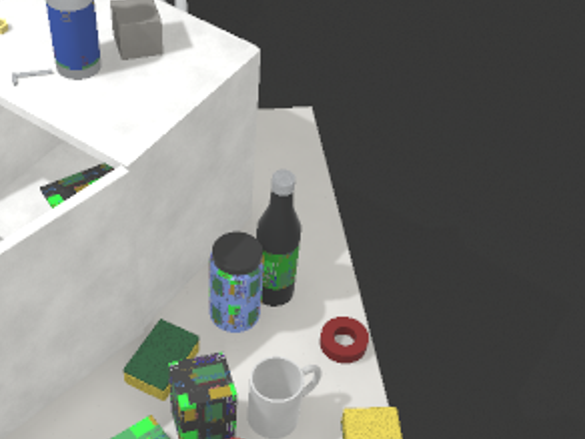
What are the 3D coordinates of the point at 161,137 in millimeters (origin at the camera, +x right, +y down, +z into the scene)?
(-154, -96, 1104)

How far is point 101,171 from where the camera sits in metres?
1.468

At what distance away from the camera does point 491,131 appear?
256.6cm

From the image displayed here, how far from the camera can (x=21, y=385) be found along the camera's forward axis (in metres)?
1.133

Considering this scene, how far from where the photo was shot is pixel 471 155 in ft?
8.190

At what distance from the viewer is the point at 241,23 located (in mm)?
2809

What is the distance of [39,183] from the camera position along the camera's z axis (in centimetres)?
145.5

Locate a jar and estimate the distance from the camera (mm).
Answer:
[235, 281], 1218 mm

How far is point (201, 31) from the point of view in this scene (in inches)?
48.98

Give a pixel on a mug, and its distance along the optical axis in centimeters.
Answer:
(277, 385), 122.4 centimeters

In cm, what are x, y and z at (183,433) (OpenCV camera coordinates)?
(-13.5, 26.5, 113.9)

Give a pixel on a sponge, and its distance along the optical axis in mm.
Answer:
(157, 355), 1235 mm

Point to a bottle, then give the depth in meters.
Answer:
(279, 241), 1.243 meters

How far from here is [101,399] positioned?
1.220 m
